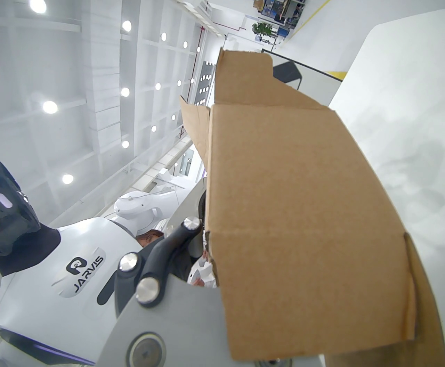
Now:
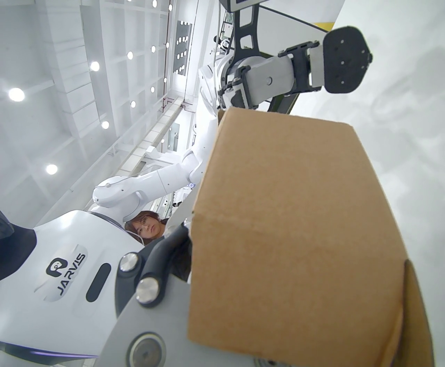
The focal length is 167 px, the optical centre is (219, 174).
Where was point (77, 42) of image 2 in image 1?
[112, 69]
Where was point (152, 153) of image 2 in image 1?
[164, 175]
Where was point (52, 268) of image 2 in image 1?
[72, 266]
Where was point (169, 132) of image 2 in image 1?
[183, 157]
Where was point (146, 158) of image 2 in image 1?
[157, 180]
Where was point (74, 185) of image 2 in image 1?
[85, 196]
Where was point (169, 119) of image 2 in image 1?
[185, 145]
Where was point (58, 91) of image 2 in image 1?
[89, 109]
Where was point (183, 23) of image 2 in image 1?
[208, 63]
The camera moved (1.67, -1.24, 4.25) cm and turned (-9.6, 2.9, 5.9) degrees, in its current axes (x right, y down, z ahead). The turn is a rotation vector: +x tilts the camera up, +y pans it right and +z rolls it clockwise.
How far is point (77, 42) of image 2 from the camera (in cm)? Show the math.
Match in image 1: (112, 69)
Lens distortion: too large to triangulate
Depth ≈ 353.7 cm
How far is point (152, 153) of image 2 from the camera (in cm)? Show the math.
Match in image 1: (164, 175)
Lens distortion: small
Without the rotation = (164, 175) rotated by (9.6, -2.9, -5.9) degrees = (153, 153)
Parallax in x = 153 - 152 = 1 px, too small to triangulate
Depth ≈ 589.9 cm
